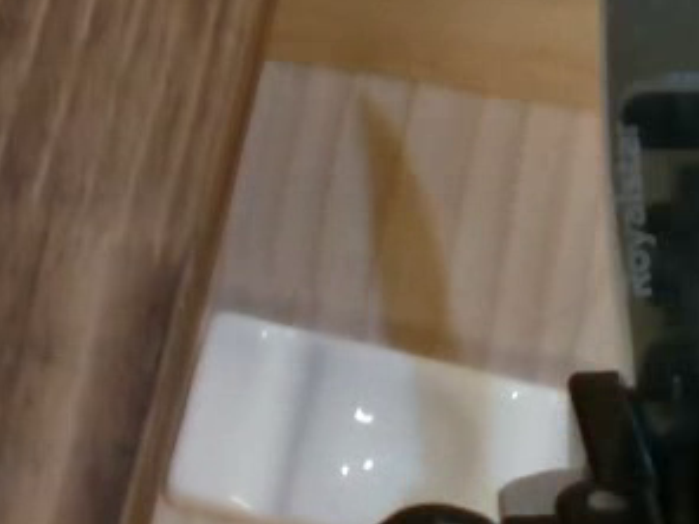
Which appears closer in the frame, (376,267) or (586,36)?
(586,36)

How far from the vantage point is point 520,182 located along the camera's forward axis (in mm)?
349

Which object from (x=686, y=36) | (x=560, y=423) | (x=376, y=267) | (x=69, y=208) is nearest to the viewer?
(x=686, y=36)

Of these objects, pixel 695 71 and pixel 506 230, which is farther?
pixel 506 230

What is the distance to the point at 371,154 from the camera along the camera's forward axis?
35.4 centimetres

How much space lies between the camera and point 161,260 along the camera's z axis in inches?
9.23

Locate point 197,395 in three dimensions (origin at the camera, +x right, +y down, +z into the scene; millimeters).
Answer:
(-34, 30, 321)

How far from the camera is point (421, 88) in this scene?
0.358 meters

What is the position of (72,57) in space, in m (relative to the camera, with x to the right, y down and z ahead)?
(-0.048, -0.035, 0.247)

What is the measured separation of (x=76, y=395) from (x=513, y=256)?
0.470 ft

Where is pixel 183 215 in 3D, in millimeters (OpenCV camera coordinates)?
(-27, -8, 237)

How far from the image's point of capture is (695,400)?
170 millimetres

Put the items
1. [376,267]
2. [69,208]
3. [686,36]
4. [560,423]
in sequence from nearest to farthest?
1. [686,36]
2. [69,208]
3. [560,423]
4. [376,267]

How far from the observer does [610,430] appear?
0.161 meters

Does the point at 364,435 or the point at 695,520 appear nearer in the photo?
the point at 695,520

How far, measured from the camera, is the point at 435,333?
33.8 cm

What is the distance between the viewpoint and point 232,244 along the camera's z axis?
1.144ft

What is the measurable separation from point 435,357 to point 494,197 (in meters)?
0.043

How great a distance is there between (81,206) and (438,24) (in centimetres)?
12.1

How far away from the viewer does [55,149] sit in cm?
24.2

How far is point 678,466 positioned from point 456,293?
0.172 m

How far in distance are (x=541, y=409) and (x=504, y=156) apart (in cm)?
7.0
